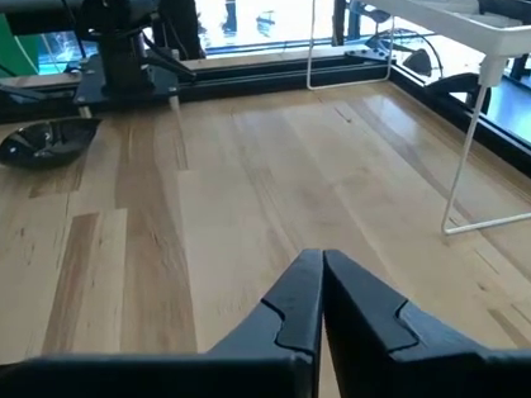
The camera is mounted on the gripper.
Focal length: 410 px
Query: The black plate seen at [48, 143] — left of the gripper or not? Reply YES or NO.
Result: YES
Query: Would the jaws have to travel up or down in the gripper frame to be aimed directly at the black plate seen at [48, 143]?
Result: down
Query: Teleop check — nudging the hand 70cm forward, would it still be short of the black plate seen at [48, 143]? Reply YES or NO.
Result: NO
